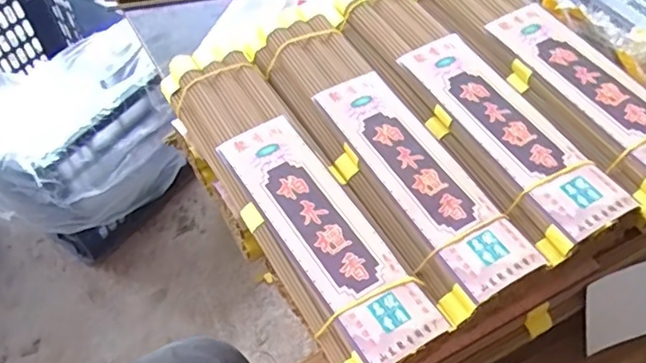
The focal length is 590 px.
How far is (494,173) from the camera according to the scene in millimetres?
444

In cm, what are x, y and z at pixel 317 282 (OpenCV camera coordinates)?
(-0.4, 6.7, 38.5)

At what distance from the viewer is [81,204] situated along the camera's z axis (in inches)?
32.72

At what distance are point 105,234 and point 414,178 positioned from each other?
753 millimetres

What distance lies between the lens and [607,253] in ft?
1.480

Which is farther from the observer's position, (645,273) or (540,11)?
(540,11)

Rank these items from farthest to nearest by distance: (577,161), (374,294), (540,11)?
(540,11) → (577,161) → (374,294)

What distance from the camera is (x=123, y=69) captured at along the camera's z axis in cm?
95.8

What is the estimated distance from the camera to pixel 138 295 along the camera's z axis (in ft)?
3.232

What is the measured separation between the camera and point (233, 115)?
0.506m

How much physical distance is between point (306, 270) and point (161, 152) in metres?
0.606

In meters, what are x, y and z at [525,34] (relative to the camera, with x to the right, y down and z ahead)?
(0.172, -0.124, 0.514)

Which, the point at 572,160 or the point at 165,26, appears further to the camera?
the point at 165,26

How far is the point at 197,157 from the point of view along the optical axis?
1.690 ft

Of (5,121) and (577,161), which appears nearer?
(577,161)

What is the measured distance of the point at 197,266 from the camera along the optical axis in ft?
3.259

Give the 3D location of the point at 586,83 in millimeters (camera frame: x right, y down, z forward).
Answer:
(208, -77, 478)

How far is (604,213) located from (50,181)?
0.683 metres

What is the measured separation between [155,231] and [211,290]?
0.558ft

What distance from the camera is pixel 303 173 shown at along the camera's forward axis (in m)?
0.436

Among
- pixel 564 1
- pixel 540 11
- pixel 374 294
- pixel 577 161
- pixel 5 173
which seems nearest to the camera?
pixel 374 294

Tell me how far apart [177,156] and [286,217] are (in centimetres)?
57.7

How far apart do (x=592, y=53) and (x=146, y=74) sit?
2.100ft
